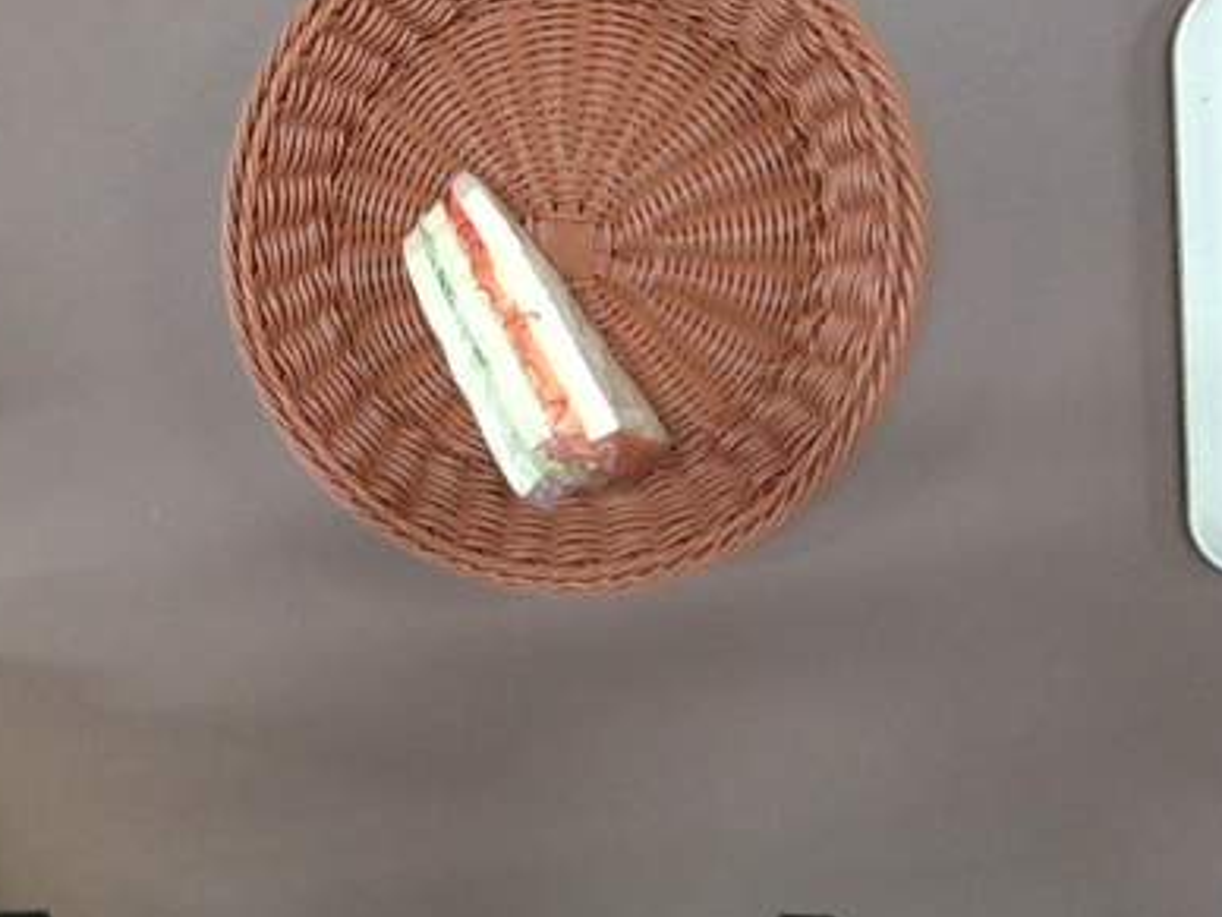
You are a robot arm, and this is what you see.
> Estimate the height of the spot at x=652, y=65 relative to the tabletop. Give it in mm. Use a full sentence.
Measured up from the tabletop, the spot at x=652, y=65 is at 15 mm.
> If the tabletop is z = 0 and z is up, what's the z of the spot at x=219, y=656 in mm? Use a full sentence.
Relative to the tabletop, the height of the spot at x=219, y=656 is 0 mm.
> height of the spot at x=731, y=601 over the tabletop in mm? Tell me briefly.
The spot at x=731, y=601 is 0 mm above the tabletop.
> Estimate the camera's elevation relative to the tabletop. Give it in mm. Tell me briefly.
The lens's height over the tabletop is 575 mm.
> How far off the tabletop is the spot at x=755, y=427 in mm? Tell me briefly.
The spot at x=755, y=427 is 22 mm above the tabletop.
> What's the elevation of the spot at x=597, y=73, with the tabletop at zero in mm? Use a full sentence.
Relative to the tabletop, the height of the spot at x=597, y=73 is 15 mm.
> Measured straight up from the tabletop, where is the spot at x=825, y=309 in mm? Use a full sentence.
Measured up from the tabletop, the spot at x=825, y=309 is at 24 mm.
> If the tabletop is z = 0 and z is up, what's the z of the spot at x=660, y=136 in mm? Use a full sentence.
Measured up from the tabletop, the spot at x=660, y=136 is at 17 mm.
